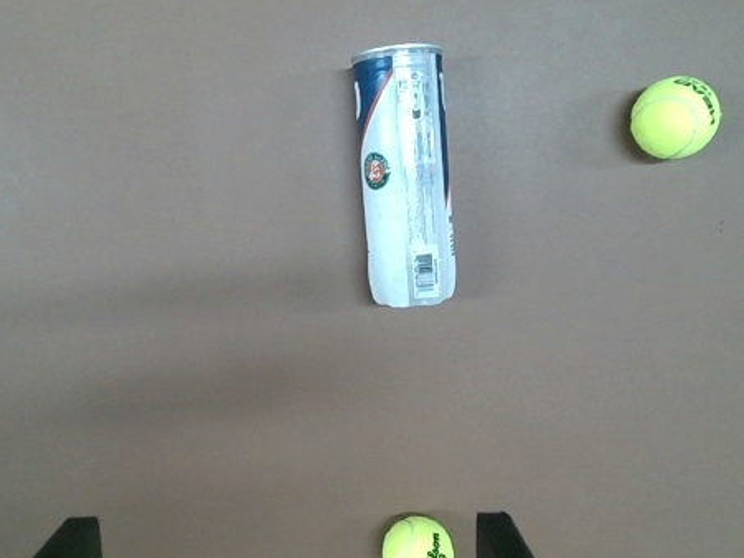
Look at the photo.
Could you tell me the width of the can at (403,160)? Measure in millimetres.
Approx. 69mm
